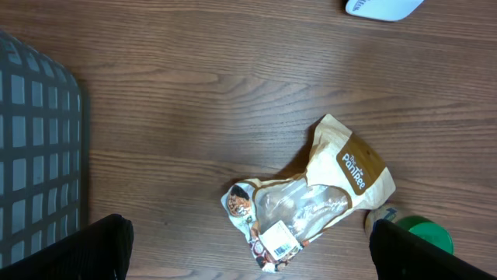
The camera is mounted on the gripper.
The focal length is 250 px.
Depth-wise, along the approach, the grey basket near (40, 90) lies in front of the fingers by 159 millimetres.
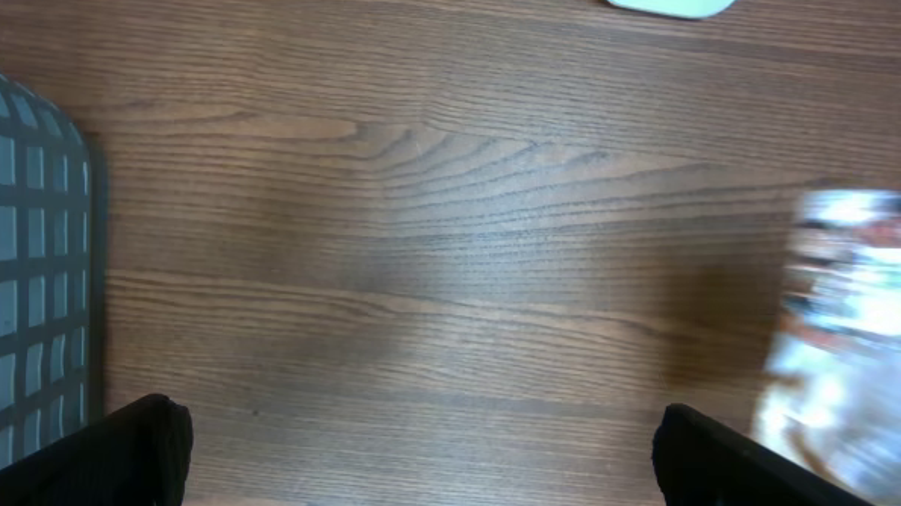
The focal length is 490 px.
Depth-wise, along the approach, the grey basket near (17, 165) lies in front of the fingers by 161 millimetres.
